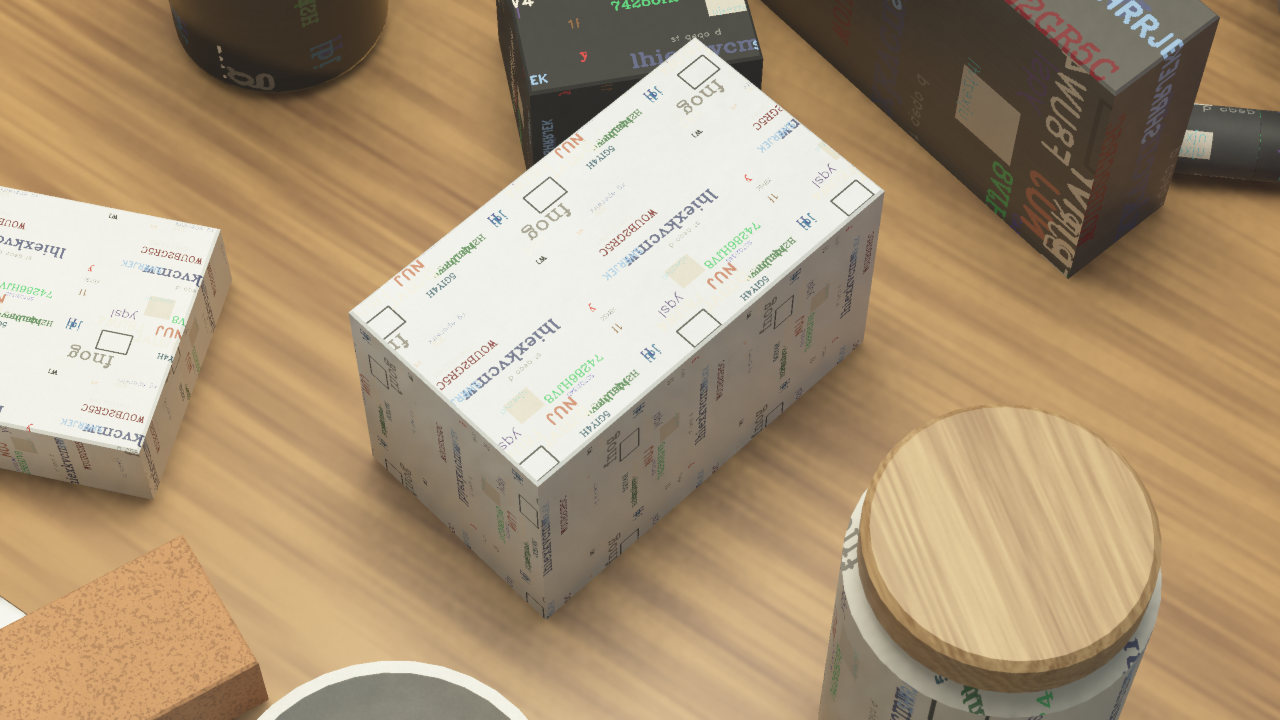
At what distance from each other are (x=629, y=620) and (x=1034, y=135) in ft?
0.58

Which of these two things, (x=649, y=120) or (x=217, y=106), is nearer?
(x=649, y=120)

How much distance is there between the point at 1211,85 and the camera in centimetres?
84.1

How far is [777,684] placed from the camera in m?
0.74

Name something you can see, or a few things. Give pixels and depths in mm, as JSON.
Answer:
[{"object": "battery", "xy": [1231, 143], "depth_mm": 807}]

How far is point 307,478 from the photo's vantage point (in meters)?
0.77

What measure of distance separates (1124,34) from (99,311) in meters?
0.29

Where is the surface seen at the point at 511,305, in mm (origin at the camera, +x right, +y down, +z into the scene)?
(-33, -14, 707)

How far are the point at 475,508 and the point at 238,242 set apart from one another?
0.13 metres

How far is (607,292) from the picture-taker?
709 millimetres

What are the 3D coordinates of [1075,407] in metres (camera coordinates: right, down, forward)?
(0.124, 0.013, 0.783)

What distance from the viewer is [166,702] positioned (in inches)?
27.94

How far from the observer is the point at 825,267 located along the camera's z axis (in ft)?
2.40

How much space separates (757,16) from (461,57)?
0.09 metres

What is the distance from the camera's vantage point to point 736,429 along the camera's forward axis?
0.76m

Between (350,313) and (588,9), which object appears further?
(588,9)

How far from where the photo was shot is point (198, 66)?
2.749 ft

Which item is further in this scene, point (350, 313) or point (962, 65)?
point (962, 65)
